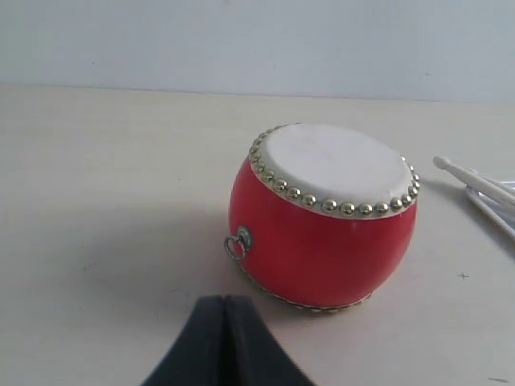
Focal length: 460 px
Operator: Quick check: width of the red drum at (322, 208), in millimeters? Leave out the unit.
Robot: 131
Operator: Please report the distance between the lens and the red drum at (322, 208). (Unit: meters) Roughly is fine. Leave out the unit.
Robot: 0.29
